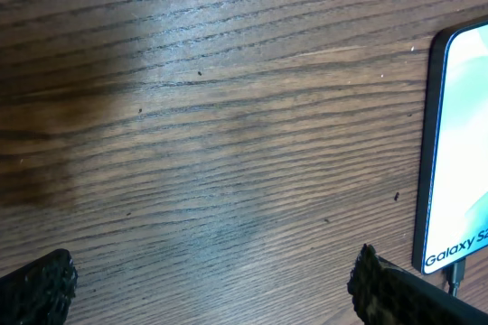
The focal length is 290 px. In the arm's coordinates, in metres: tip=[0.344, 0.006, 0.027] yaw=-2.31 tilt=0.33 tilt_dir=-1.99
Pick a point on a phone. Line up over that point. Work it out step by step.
Phone: pixel (463, 192)
Where the gripper would land: (190, 211)
Gap right in the image ≈ 0.167 m
Gap up in the image ≈ -0.013 m, after correcting for the viewing angle (in raw pixels, the point is above the landing spot)
Image right, in the arm's axes = (cos(yaw), sin(yaw)) = (cos(-2.31), sin(-2.31)) = (-0.674, -0.739)
Image up, in the arm's axes = (-sin(yaw), cos(yaw)) = (0.739, -0.674)
Move = gap right · image right + gap up · image up = 0.167 · (-0.674, -0.739) + (-0.013) · (0.739, -0.674) = (-0.122, -0.115) m
New position = tip + move = (0.344, 0.006) + (-0.122, -0.115) = (0.222, -0.109) m
Length of the move = √((-0.122)² + (-0.115)²) = 0.168 m
Lined up before moving (within 0.02 m)? 0.168 ≥ 0.02, so no
